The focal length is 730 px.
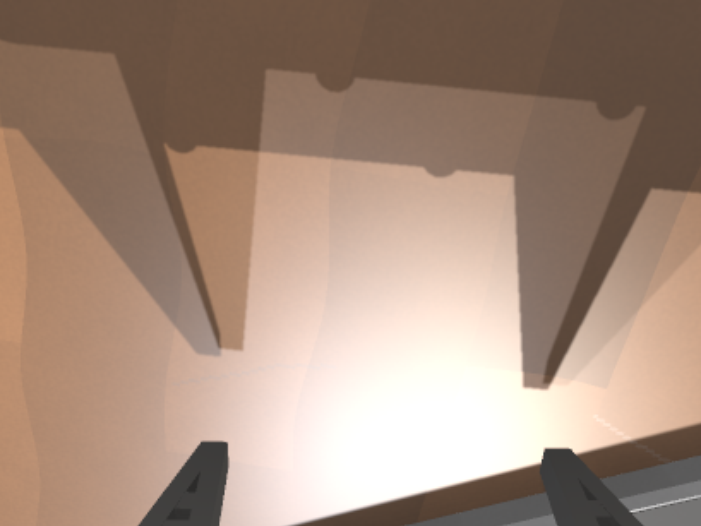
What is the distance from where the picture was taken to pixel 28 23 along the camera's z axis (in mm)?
94

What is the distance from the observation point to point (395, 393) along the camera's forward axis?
12.0cm

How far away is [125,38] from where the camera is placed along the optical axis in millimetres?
94

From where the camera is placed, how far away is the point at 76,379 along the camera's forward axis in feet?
0.397

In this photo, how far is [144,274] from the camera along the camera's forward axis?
0.111 m

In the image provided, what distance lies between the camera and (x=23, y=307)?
4.52 inches

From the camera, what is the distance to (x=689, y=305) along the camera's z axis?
110 millimetres

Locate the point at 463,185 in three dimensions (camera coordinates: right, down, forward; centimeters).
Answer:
(1.6, -1.1, 10.2)

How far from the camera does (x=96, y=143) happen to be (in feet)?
0.332

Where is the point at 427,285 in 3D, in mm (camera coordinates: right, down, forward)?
(12, 3, 110)

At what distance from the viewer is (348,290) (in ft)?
0.363
